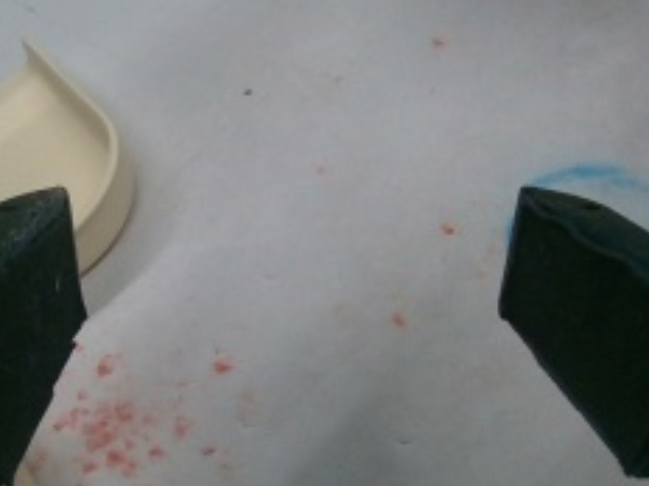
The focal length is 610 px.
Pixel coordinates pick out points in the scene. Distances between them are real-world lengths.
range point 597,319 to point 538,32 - 13.8 centimetres.
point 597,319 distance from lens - 8.8 centimetres.
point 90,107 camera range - 18.2 centimetres.
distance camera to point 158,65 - 21.9 centimetres.
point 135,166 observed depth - 19.3 centimetres.
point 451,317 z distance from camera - 15.2 centimetres.
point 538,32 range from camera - 19.9 centimetres.
